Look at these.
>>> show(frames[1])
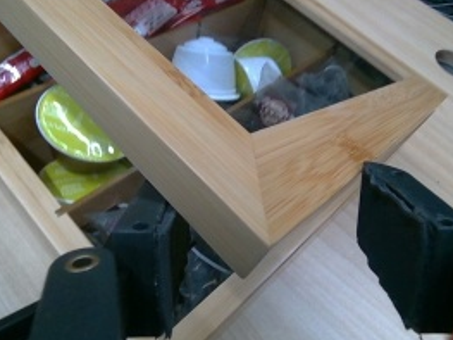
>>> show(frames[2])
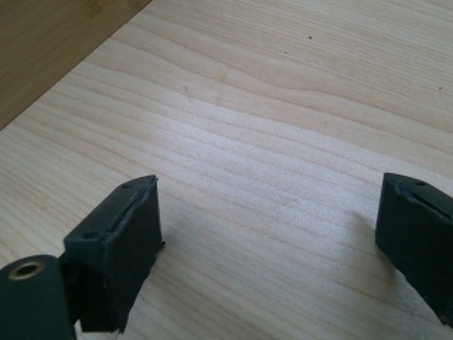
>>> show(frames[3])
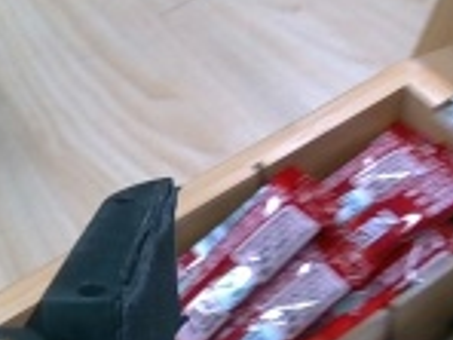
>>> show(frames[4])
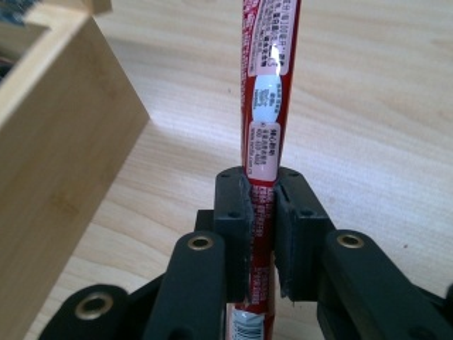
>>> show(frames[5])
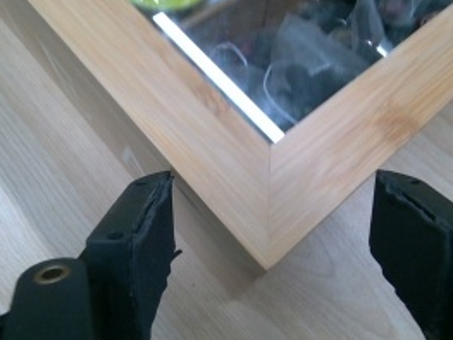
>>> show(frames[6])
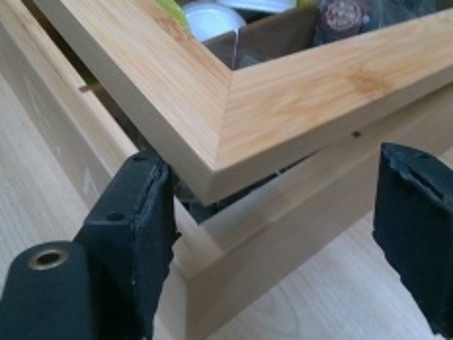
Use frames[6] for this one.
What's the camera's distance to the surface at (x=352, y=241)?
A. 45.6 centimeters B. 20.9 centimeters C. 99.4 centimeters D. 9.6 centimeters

B

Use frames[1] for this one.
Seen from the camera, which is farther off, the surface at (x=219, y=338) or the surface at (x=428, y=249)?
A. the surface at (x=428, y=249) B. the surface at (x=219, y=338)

B

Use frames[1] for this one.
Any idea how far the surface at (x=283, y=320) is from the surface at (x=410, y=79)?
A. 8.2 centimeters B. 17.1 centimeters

B

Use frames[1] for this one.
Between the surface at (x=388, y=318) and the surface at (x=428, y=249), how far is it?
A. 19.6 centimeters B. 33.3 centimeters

A

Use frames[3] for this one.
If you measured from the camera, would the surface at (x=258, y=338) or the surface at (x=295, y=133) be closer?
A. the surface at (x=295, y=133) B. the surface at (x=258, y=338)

B

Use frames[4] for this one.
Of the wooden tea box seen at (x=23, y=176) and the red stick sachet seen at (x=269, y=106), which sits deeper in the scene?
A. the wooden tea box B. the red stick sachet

A

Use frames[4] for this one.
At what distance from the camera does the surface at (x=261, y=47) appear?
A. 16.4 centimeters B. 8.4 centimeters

B

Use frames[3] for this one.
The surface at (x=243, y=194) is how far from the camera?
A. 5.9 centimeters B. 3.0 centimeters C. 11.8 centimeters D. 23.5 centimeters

D

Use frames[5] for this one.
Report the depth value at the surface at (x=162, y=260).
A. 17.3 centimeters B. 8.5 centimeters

B

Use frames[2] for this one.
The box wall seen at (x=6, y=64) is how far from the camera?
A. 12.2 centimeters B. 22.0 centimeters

A

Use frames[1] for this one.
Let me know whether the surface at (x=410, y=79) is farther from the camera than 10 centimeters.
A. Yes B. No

A

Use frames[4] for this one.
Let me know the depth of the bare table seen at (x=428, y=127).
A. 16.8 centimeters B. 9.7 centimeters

A

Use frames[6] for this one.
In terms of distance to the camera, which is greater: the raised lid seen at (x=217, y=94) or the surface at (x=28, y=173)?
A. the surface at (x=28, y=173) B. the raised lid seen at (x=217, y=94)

A

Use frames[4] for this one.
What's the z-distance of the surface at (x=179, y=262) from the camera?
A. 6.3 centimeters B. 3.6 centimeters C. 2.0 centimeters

A

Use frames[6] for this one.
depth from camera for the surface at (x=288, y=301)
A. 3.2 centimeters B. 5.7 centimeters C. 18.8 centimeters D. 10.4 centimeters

C

